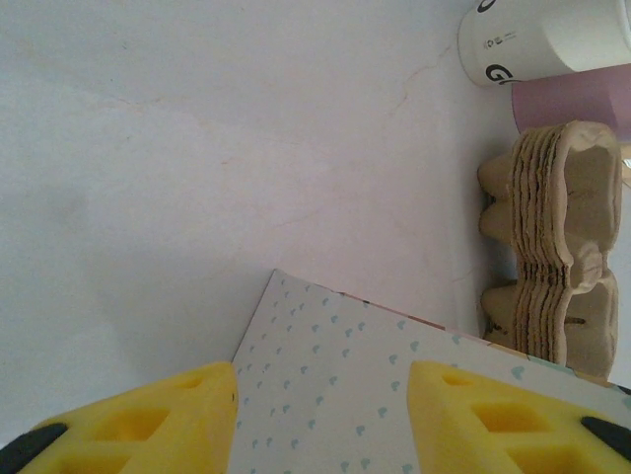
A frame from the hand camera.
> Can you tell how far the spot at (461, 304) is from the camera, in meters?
About 0.324m.
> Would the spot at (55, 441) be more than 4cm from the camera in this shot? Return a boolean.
True
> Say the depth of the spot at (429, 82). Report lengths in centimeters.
About 28.3cm.
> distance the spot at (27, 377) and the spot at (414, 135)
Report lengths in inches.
About 10.2in.
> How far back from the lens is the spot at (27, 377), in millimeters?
About 158mm.
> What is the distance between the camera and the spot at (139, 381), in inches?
About 7.2in.
